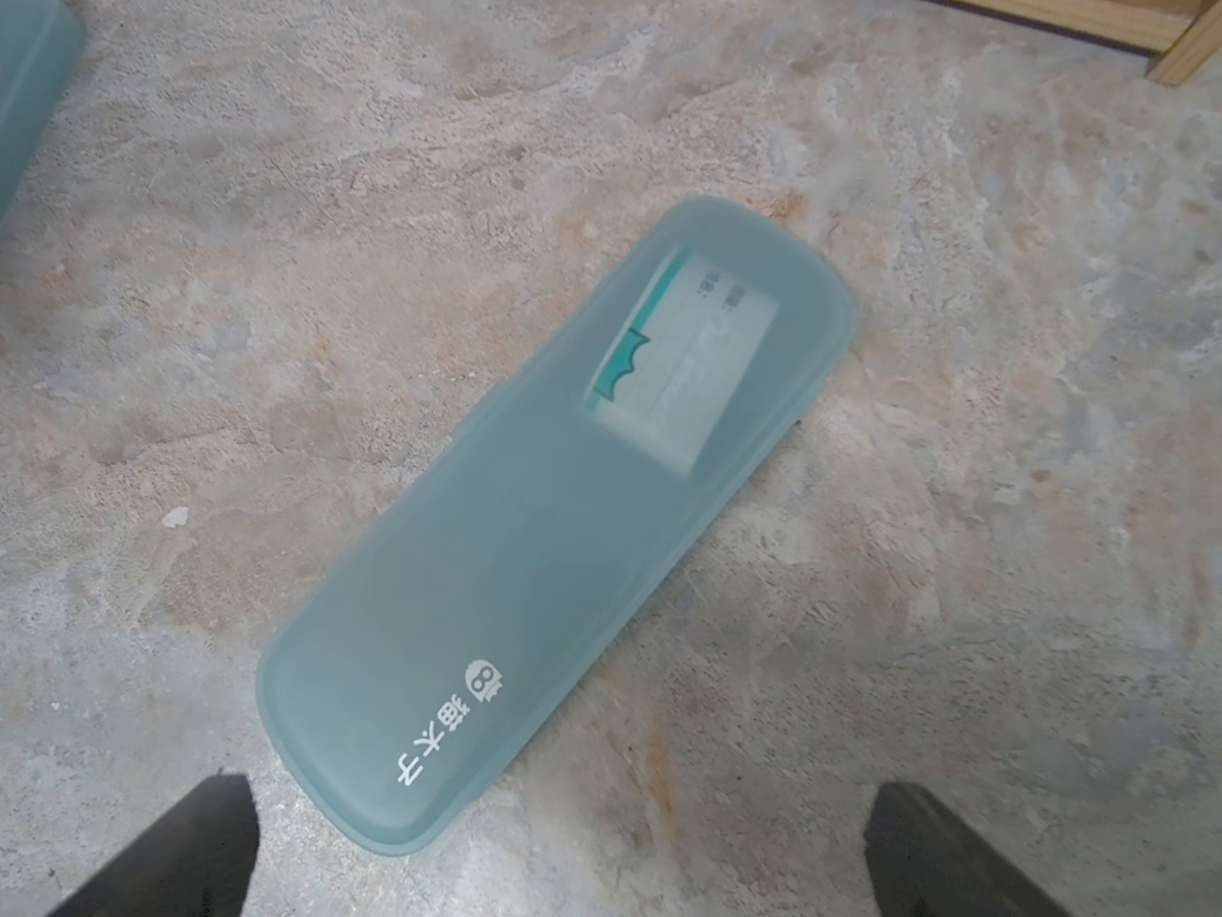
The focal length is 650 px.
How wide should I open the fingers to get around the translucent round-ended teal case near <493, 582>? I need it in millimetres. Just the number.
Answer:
76
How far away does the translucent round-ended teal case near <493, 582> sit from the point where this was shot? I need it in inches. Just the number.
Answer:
7.6
